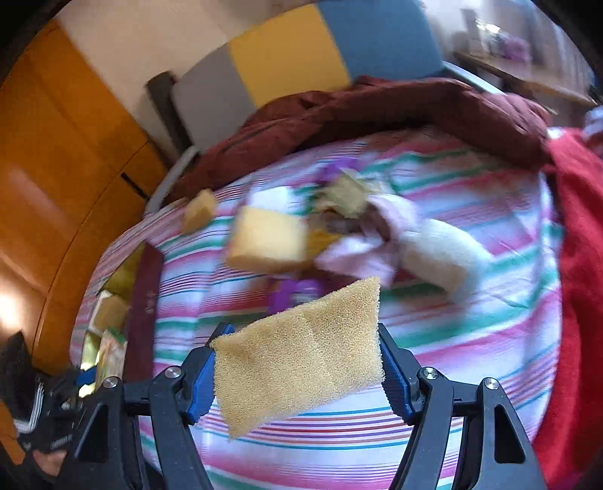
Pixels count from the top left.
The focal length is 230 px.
Q: Let me check the distance from the surface at (375, 440) to the surface at (373, 207). Report lengths in inches. A rough figure will do. Return JSON.
A: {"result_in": 7}
Q: The surface at (245, 186) further away than the surface at (304, 312)? Return JSON.
A: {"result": true}
Q: When you look at this picture and think about how far things are from the camera, which would you say is nearer, the surface at (139, 278) or the surface at (147, 369)? Return JSON.
A: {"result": "surface at (147, 369)"}
Q: Please report the distance between the lens and the surface at (375, 440). Report lengths in inches. A rough figure will do. Return JSON.
A: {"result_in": 5}
Q: Estimate the camera's range to the surface at (163, 284). Report lengths in inches. A rough figure will do. Return JSON.
A: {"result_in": 14}
Q: Find the distance between the surface at (373, 207) and the camera. Report lengths in inches. A rough figure will do. Return JSON.
A: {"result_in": 7}
Q: What is the true 3D distance from the surface at (304, 312) to the surface at (147, 369)? Report lengths in inches. A rough figure will do. Return JSON.
A: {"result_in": 11}
